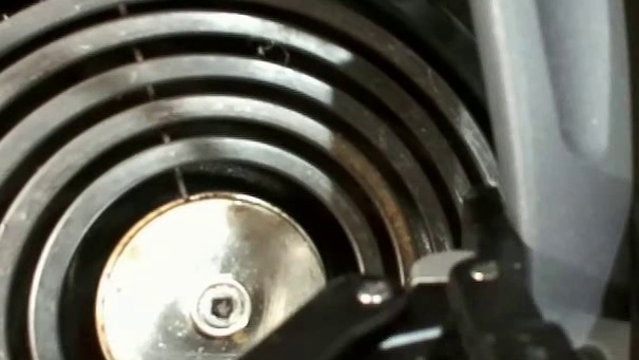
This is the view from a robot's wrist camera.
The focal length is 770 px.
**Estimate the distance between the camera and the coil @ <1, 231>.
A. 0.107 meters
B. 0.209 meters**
B

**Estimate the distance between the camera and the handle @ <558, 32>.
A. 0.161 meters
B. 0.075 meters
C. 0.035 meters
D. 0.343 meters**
A

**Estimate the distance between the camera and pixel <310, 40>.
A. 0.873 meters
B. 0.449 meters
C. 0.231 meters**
C

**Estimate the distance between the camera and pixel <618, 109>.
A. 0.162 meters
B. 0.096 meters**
A

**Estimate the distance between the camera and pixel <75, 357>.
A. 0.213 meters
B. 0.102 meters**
A

